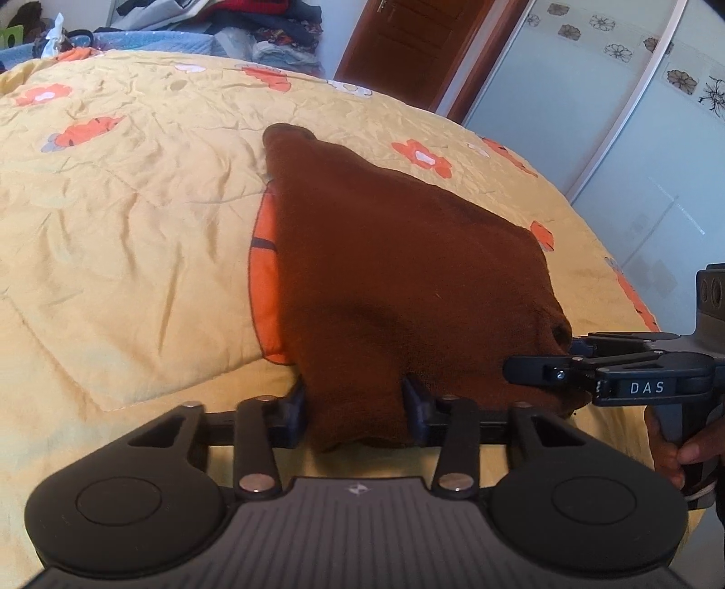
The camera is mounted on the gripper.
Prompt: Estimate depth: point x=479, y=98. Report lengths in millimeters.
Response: roughly 1356 mm

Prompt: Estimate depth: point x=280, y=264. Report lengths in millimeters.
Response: roughly 181 mm

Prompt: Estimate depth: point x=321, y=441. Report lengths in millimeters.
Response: roughly 119 mm

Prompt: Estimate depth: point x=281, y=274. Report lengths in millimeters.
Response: roughly 175 mm

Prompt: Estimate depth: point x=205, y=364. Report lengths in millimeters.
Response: roughly 147 mm

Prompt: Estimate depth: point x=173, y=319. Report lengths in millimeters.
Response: roughly 154 mm

